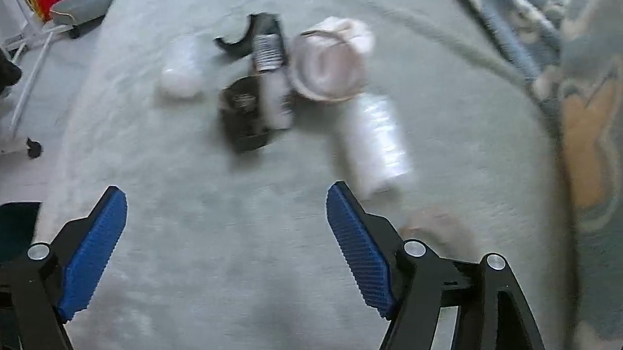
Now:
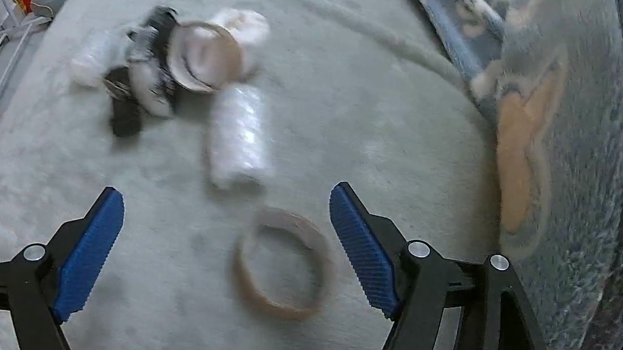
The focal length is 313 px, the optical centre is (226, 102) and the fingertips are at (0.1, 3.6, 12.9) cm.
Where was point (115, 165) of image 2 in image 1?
[241, 184]
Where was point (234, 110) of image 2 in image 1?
[369, 119]
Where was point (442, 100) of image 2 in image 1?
[513, 102]
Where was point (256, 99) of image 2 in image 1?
[386, 107]
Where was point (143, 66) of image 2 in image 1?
[270, 75]
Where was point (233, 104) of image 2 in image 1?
[366, 113]
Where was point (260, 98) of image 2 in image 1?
[387, 106]
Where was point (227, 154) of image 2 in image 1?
[375, 163]
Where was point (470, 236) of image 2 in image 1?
[550, 220]
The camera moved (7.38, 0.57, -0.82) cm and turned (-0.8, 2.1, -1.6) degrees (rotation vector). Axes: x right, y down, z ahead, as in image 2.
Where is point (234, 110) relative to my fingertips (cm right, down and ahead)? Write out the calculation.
In image 1: (369, 119)
Lens distortion: too large to triangulate
Depth by eye ~ 18.0 cm
Right of the camera = (x - centre x) * depth / focal length = (234 - 226) * 18.0 / 313 = 0.5 cm
Down from the camera = (y - centre y) * depth / focal length = (110 - 102) * 18.0 / 313 = 0.5 cm
From the fingertips = (right, down, depth) - fingertips = (0.5, 0.5, 18.0) - (0.1, 3.6, 12.9) = (0.4, -3.1, 5.1) cm
Would the fingertips close on that exact spot? no
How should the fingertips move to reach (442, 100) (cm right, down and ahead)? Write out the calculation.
In image 1: (513, 102)
Lens distortion: too large to triangulate
Depth by eye ~ 20.2 cm
Right of the camera ~ 17.0 cm
Down from the camera ~ -0.2 cm
From the fingertips = (right, down, depth) - fingertips = (17.0, -0.2, 20.2) - (0.1, 3.6, 12.9) = (16.9, -3.8, 7.3) cm
Would the fingertips close on that exact spot? no
